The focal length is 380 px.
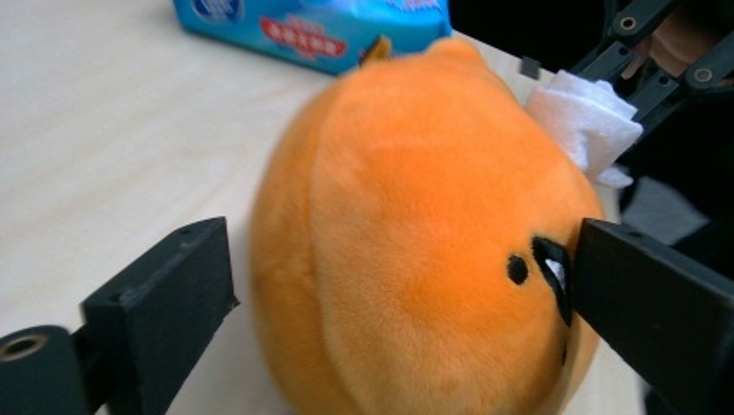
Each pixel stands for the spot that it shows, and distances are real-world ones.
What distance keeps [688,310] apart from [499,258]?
1.39 inches

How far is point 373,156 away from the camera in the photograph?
0.267ft

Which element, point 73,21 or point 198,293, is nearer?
point 198,293

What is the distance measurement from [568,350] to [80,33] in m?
0.32

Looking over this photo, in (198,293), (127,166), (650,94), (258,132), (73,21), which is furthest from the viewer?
(73,21)

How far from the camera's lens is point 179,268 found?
0.07 meters

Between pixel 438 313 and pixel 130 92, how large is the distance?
0.741ft

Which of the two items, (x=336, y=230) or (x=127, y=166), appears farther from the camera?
(x=127, y=166)

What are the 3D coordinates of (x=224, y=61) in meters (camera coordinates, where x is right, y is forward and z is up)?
(-0.101, 0.263, 0.103)

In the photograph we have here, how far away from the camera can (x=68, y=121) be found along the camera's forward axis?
0.632ft

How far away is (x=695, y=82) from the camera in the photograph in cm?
12.3

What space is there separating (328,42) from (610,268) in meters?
0.24

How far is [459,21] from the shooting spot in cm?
46.5

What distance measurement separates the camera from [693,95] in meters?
0.12

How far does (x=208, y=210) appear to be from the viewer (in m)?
0.18

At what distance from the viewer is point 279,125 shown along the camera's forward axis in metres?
0.23

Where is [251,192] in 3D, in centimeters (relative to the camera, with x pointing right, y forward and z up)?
(-5.9, 19.2, 0.8)
